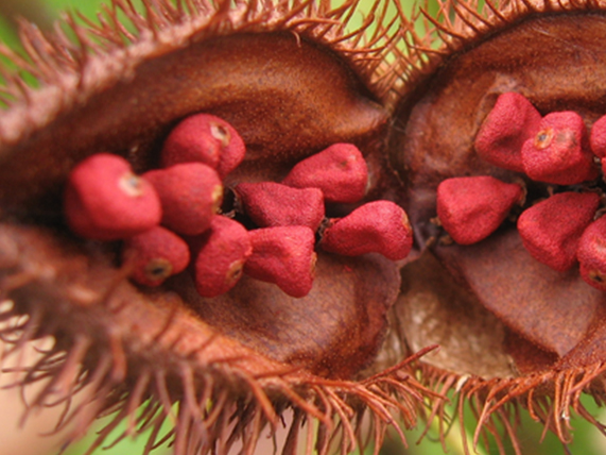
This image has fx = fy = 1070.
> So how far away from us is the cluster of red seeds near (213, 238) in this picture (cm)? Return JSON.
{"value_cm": 5.5}
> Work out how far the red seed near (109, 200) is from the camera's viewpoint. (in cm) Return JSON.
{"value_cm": 4.9}
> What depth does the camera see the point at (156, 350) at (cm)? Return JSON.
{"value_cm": 4.9}
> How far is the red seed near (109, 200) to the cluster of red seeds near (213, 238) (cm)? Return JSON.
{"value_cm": 0.7}
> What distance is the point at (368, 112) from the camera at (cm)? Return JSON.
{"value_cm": 6.7}
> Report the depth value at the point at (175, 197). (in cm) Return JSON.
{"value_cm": 5.3}
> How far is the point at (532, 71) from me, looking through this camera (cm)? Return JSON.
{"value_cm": 6.5}
